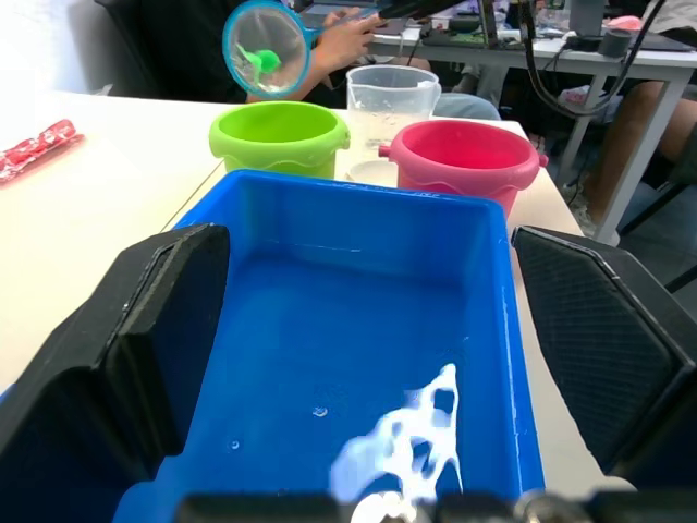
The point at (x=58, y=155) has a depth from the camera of 51.7 centimetres.
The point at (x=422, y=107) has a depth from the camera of 46.3 centimetres.
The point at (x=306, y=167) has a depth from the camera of 32.8 centimetres.
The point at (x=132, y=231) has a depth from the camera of 38.5 centimetres.
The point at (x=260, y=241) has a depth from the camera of 32.8 centimetres.
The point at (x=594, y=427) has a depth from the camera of 6.9 centimetres.
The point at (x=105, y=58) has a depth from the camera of 89.1 centimetres.
